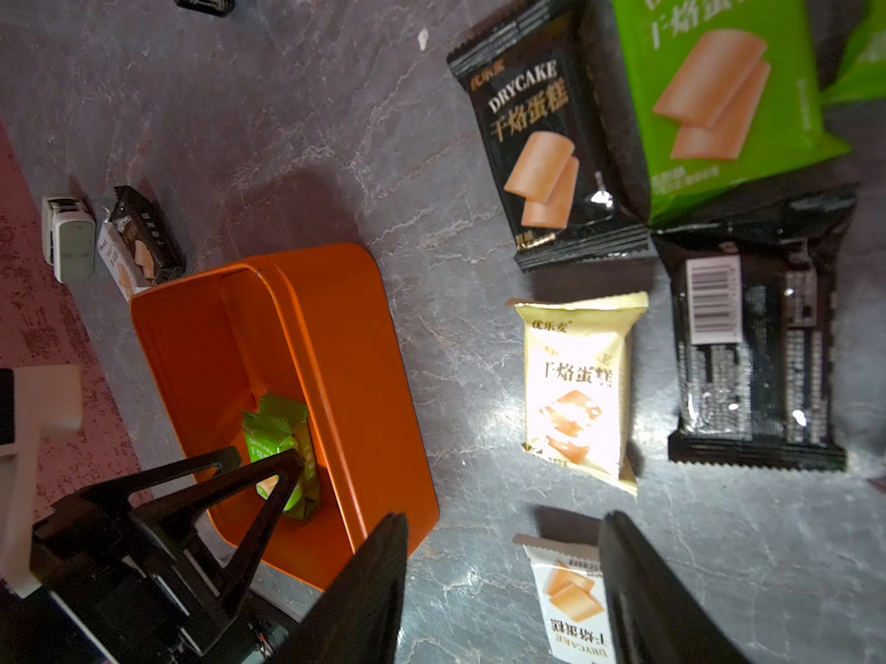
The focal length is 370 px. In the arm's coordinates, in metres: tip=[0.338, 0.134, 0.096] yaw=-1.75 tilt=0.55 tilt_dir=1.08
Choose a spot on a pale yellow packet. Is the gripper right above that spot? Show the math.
Pale yellow packet: at (578, 390)
Where the gripper would land: (589, 410)
Offset right in the image: about -0.005 m
Offset up in the image: about 0.007 m
Image right, in the arm's axes = (cos(yaw), sin(yaw)) = (cos(-1.75), sin(-1.75)) = (-0.178, -0.984)
Image up, in the arm's axes = (-sin(yaw), cos(yaw)) = (0.984, -0.178)
Move = offset right * image right + offset up * image up = -0.005 * (-0.178, -0.984) + 0.007 * (0.984, -0.178) = (0.008, 0.004) m
Target = tip + move = (0.338, 0.134) + (0.008, 0.004) = (0.346, 0.138) m
Distance to move = sqrt(0.008^2 + 0.004^2) = 0.009 m
Lined up (within 0.02 m)? 0.009 < 0.02, so yes
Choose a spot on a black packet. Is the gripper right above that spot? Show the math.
Black packet: at (555, 154)
Where the gripper would land: (589, 410)
Offset right in the image: about -0.019 m
Offset up in the image: about 0.091 m
Image right, in the arm's axes = (cos(yaw), sin(yaw)) = (cos(-1.75), sin(-1.75)) = (-0.178, -0.984)
Image up, in the arm's axes = (-sin(yaw), cos(yaw)) = (0.984, -0.178)
Move = offset right * image right + offset up * image up = -0.019 * (-0.178, -0.984) + 0.091 * (0.984, -0.178) = (0.093, 0.002) m
Target = tip + move = (0.338, 0.134) + (0.093, 0.002) = (0.431, 0.136) m
Distance to move = sqrt(0.093^2 + 0.002^2) = 0.093 m
Lined up (within 0.02 m)? 0.093 >= 0.02, so no
